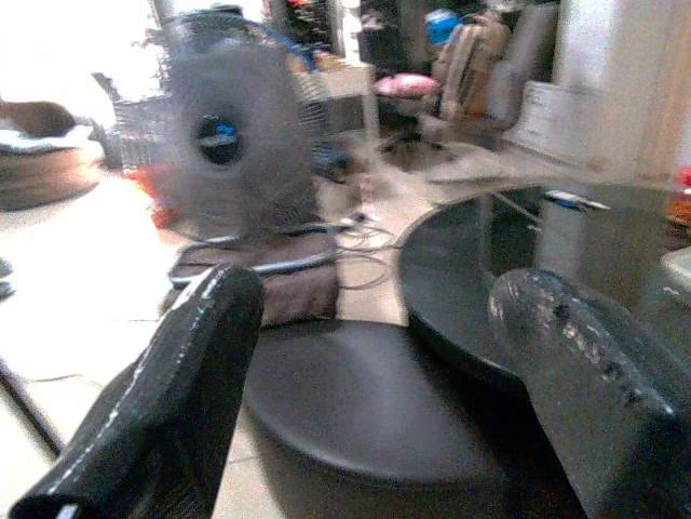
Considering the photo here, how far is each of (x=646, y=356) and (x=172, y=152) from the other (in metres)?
0.944

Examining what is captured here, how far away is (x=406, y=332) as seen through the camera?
0.850 metres

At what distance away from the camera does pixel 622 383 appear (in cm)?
6.4

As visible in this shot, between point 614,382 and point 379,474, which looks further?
point 379,474

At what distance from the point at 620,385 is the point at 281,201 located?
38.23 inches

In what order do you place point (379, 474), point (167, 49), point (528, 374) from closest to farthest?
point (528, 374) < point (379, 474) < point (167, 49)

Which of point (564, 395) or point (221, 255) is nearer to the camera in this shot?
point (564, 395)

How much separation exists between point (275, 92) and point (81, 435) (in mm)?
913

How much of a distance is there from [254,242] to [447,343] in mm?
553

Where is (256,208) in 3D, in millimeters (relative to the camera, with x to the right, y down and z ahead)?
(-200, -104, 988)

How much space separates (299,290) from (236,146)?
31.4 cm

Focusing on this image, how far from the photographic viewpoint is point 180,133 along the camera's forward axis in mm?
881

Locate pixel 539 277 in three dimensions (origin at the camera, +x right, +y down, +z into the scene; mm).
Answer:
(40, 5, 91)

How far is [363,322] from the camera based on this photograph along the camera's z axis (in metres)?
0.897

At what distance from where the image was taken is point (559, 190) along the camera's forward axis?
3.759ft

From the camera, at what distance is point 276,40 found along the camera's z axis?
0.883 meters

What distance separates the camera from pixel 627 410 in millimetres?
62

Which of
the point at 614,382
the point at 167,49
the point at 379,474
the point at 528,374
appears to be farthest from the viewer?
the point at 167,49

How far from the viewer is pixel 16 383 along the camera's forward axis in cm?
71.3

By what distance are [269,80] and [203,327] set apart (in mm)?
904

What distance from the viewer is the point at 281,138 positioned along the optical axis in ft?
2.997

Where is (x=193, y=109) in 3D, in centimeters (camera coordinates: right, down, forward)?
(-30.4, -28.9, 88.0)

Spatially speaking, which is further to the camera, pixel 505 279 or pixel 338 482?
pixel 338 482
